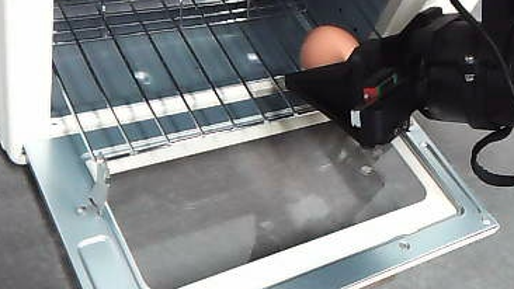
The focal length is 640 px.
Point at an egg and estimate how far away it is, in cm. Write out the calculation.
Position in the image: (329, 44)
Edge pixels: (300, 50), (355, 38)
Size in pixels = √((355 - 300)² + (50 - 38)²) = 56 px
Physical size ≈ 4.2 cm
Depth = focal length × physical size / size in pixels = 640 × 4.2 / 56 = 48.0 cm
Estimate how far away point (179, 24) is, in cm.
53.2
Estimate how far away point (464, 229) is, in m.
0.459
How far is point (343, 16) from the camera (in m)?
0.534
